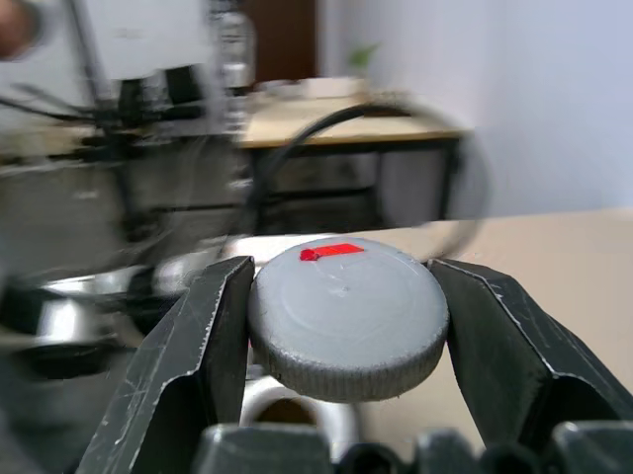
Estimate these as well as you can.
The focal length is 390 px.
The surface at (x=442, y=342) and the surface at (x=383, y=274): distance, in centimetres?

Approximately 2.2 cm.

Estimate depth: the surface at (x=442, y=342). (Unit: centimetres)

Roughly 8.2 cm.

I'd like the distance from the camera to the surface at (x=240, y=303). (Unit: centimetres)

Roughly 8.4 cm from the viewpoint.

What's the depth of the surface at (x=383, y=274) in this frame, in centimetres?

9.6 cm, roughly.

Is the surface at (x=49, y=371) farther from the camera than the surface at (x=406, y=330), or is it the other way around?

Farther: the surface at (x=49, y=371)

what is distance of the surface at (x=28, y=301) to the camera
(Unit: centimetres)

The depth is 29.2 cm.

